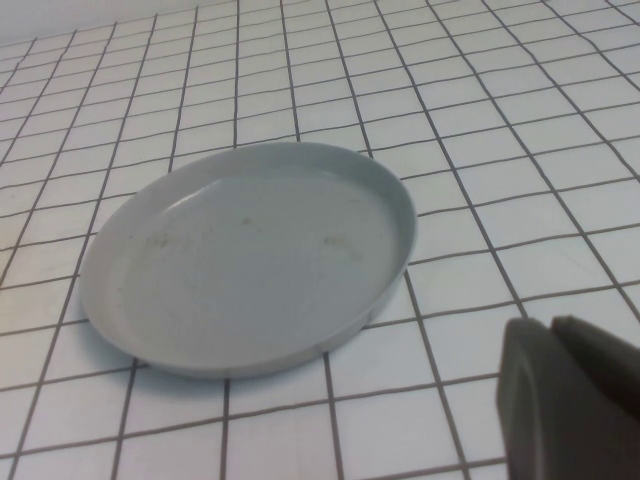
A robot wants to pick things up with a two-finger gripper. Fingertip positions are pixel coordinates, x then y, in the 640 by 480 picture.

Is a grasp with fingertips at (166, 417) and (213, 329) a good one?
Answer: Yes

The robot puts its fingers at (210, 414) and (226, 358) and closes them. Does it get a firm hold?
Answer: Yes

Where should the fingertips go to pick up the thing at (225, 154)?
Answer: [[85, 388], [173, 316]]

